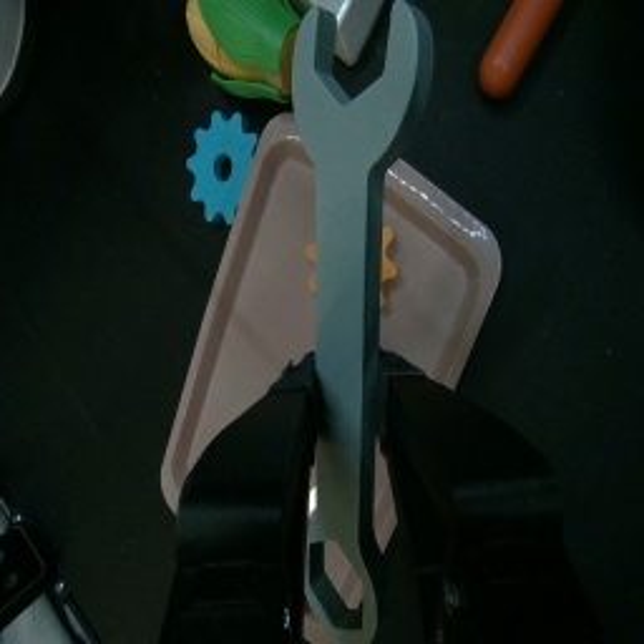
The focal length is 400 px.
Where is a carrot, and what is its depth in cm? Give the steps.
Location: (521, 38)
Edge pixels: (497, 32), (534, 53)
Size in the image = sqrt((534 - 497)^2 + (53 - 32)^2) = 43 px
Actual size: about 1.9 cm
Distance from the camera = focal length * actual size / size in the image = 400 * 1.9 / 43 = 17.7 cm
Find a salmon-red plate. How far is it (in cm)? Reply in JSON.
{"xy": [265, 340], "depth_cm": 24.1}
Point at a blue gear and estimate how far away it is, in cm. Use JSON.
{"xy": [225, 159], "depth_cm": 24.7}
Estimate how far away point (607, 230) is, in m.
0.18
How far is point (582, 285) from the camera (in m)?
0.19
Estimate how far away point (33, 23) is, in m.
0.30
